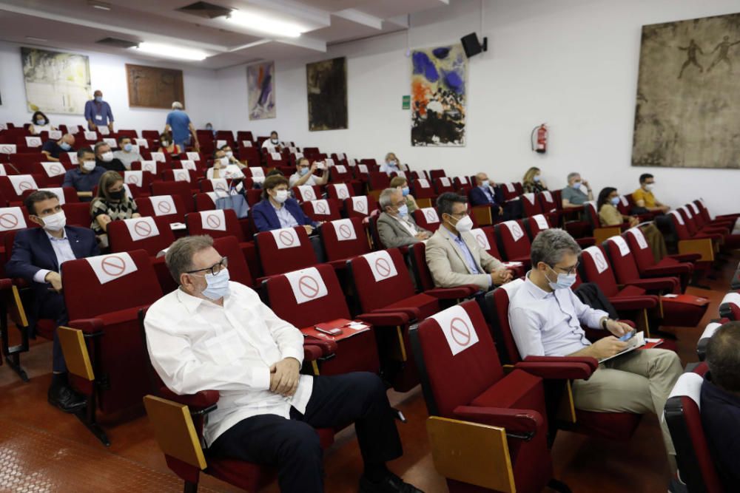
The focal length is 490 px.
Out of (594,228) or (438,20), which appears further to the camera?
(438,20)

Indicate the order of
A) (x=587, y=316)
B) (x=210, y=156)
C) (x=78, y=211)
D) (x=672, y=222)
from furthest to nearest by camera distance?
(x=210, y=156) > (x=672, y=222) > (x=78, y=211) > (x=587, y=316)

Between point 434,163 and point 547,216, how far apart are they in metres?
5.02

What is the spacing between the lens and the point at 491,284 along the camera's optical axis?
3.12 meters

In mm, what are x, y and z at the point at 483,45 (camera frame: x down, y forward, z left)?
(-3806, 9297, -2148)

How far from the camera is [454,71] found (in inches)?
384

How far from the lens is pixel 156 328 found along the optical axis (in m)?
1.74

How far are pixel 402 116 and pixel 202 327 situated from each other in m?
9.60

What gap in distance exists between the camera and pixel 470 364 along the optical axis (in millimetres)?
1794

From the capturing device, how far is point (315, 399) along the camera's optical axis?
1874 mm

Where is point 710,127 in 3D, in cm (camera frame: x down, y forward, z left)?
(-171, 707, -490)

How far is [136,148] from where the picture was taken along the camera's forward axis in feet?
27.5

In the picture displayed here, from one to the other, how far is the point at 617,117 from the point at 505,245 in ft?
17.3

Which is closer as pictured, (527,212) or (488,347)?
(488,347)

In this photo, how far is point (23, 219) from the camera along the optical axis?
3.70 m

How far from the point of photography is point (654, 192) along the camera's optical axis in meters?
7.67

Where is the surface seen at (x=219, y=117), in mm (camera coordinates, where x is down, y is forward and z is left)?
(-3988, 15227, 4664)

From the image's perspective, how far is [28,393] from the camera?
2752 millimetres

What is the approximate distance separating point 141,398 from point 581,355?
207 centimetres

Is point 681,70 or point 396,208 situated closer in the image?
point 396,208

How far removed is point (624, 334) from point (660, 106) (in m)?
6.58

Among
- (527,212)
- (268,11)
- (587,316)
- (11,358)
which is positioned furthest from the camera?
(268,11)

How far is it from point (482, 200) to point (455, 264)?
4.28 metres
